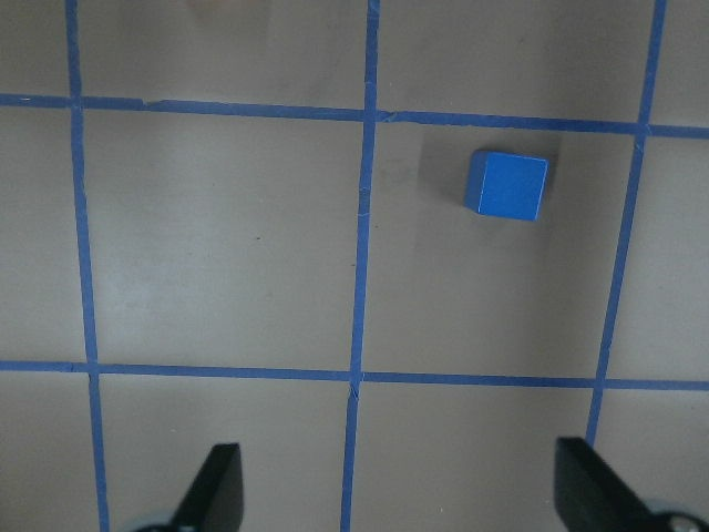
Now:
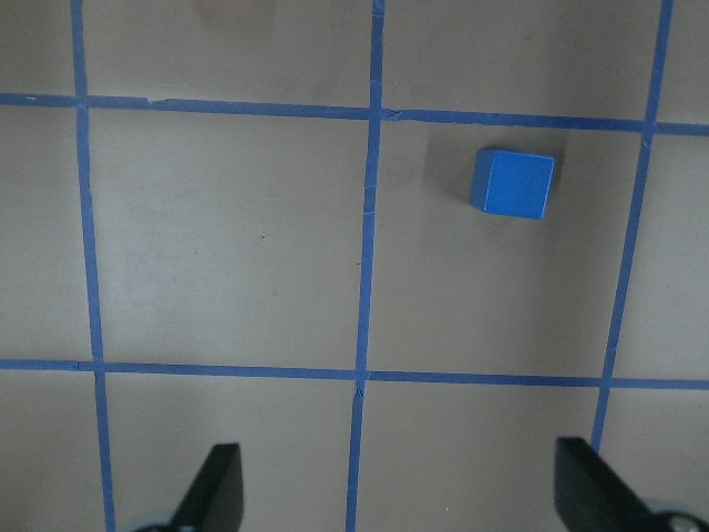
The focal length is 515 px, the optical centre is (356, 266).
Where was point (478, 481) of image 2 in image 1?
[472, 482]
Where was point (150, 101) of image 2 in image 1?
[145, 102]
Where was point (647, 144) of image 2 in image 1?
[640, 146]
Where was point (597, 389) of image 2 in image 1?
[591, 390]
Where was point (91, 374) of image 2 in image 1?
[85, 375]
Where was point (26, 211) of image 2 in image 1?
[19, 212]
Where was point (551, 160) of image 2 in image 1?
[544, 162]
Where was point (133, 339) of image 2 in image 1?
[127, 340]
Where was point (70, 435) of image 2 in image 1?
[64, 436]
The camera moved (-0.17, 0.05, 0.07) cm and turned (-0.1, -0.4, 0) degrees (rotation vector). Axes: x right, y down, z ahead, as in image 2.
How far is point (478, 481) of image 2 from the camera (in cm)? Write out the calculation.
In image 1: (472, 482)
Lens distortion: small
With the camera's turn undone = (472, 482) rotated by (0.1, 0.4, 0) degrees = (476, 481)
Disparity in x = 476 - 478 = -2 px, too small to triangulate
Estimated depth ≈ 52.3 cm
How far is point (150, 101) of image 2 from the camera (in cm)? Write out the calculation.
In image 1: (145, 102)
Lens distortion: small
With the camera's turn undone = (145, 102) rotated by (0.1, 0.4, 0) degrees = (149, 101)
Disparity in x = 149 - 150 = -1 px, too small to triangulate
Estimated depth ≈ 43.3 cm
